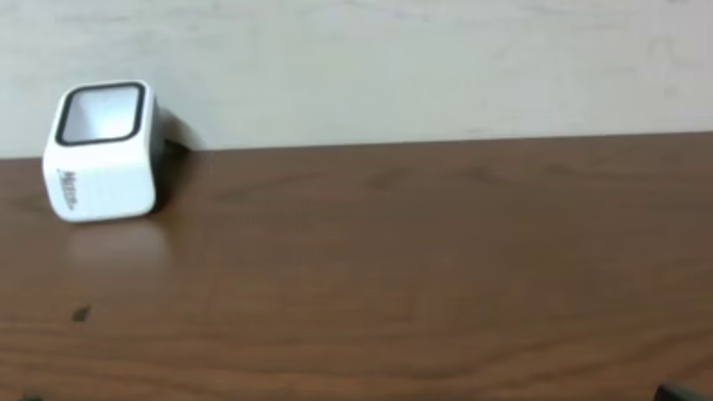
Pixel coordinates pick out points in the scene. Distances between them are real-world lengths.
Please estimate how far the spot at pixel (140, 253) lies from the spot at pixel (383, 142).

About 0.274 m.

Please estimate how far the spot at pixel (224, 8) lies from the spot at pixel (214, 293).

About 0.290 m.

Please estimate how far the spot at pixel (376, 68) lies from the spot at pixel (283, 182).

About 0.145 m.

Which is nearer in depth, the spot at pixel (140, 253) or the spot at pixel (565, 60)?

The spot at pixel (140, 253).

